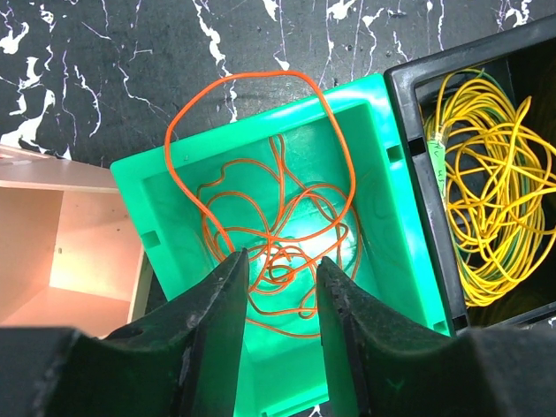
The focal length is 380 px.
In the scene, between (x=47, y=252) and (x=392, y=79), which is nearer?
(x=392, y=79)

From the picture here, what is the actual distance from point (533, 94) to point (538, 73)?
0.01 m

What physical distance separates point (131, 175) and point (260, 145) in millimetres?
93

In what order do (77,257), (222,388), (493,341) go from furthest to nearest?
(77,257) → (222,388) → (493,341)

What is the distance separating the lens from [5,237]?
0.18m

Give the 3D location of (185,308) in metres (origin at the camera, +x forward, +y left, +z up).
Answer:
(0.088, 0.021, -0.023)

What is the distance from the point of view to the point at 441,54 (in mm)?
159

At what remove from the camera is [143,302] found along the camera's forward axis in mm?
237

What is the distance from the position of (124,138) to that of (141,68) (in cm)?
4.2

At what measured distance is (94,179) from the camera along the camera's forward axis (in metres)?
0.19

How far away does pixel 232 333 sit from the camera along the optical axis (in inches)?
4.48

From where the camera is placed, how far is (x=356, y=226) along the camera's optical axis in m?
0.25

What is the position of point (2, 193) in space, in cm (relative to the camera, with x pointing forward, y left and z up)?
(16.9, 12.1, 0.7)

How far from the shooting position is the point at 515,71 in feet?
0.76

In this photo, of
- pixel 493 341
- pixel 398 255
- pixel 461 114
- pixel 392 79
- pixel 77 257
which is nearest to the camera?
pixel 493 341

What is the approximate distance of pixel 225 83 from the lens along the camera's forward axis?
22.9cm

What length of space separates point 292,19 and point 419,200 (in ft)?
0.44

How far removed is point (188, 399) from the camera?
0.215 feet

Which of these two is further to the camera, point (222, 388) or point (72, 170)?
point (72, 170)

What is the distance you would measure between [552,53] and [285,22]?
14.8 cm

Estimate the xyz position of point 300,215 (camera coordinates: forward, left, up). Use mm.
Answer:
(244, -15, -4)

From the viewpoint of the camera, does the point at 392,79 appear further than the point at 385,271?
No

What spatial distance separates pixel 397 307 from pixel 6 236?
0.21 metres
